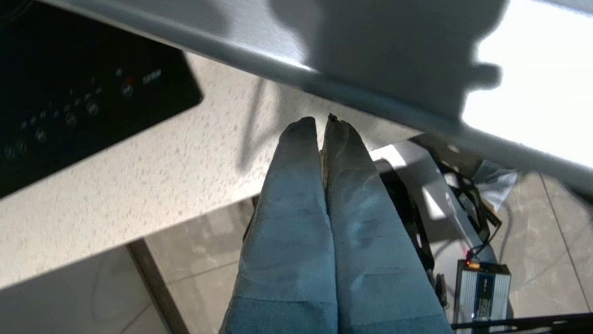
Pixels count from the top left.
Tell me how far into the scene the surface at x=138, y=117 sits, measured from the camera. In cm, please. about 40.0 centimetres
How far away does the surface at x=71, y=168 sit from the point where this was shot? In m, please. about 0.434 metres
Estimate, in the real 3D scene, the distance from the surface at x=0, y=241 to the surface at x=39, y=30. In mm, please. about 255 millimetres
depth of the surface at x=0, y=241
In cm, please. about 48.0 centimetres
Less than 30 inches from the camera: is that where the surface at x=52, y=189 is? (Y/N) Y
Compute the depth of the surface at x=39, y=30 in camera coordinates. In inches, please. about 15.6 inches
